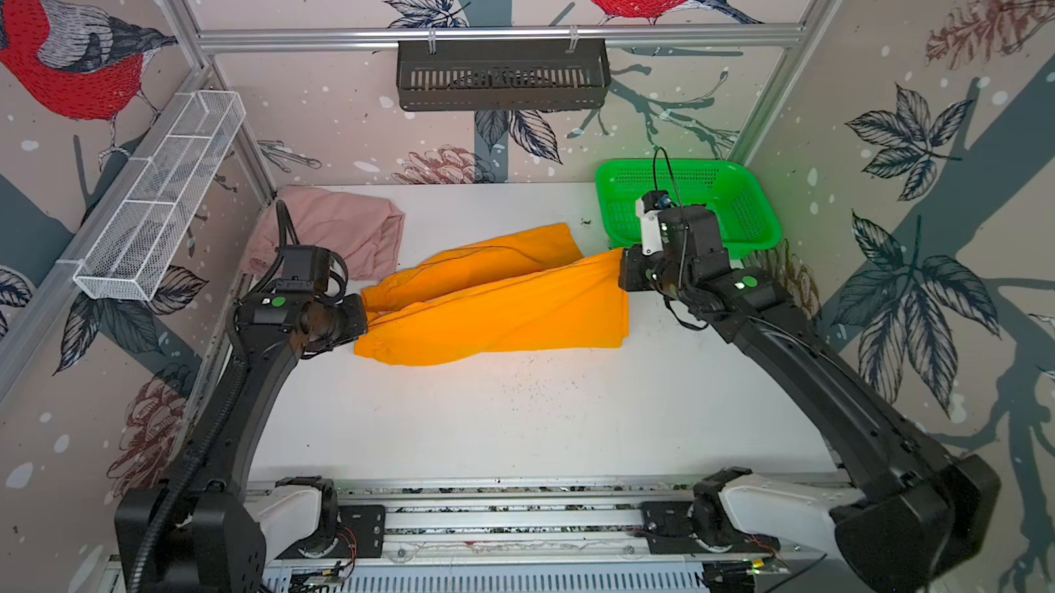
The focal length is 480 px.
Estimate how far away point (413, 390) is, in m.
0.89
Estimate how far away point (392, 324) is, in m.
0.81
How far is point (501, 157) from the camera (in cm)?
121.0
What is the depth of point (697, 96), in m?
1.08
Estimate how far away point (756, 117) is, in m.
1.08
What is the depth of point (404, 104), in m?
0.93
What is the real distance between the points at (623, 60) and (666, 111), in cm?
18.4
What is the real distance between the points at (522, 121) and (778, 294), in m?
0.72
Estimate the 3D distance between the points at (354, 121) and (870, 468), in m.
1.05
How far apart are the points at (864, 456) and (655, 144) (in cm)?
87.3
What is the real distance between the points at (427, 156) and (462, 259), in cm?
31.4
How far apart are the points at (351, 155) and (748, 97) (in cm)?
94.0
